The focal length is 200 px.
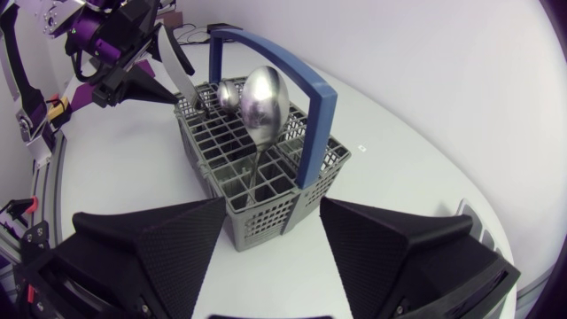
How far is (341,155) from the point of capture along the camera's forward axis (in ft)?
0.72

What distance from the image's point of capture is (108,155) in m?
0.31

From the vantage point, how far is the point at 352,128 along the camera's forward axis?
1.532 ft

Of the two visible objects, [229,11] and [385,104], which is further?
[229,11]

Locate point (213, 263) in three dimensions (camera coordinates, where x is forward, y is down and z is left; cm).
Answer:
(21.7, 14.5, 7.9)

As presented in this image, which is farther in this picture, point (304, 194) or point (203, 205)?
point (304, 194)

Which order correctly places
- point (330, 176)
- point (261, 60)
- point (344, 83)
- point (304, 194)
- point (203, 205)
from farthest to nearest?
point (261, 60)
point (344, 83)
point (330, 176)
point (304, 194)
point (203, 205)

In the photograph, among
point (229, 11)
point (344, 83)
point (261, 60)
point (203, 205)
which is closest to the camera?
point (203, 205)

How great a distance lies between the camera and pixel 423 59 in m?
0.43

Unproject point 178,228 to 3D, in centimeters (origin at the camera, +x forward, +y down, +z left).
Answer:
(6.0, 2.7, 3.3)

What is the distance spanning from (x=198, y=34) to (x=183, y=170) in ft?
3.49

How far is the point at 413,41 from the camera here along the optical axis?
0.43 metres

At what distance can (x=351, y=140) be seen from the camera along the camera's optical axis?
43.2cm

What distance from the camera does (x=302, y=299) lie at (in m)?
0.20

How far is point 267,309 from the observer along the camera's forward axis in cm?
18.3

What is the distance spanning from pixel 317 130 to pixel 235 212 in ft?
0.31

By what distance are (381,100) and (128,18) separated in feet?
2.28

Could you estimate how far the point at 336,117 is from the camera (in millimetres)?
491

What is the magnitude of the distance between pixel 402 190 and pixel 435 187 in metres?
0.12

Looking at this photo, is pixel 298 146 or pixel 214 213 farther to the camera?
pixel 298 146

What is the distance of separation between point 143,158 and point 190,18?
6.166 feet

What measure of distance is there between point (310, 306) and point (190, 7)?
85.26 inches

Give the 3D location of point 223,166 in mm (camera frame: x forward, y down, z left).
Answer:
(184, 16, 48)
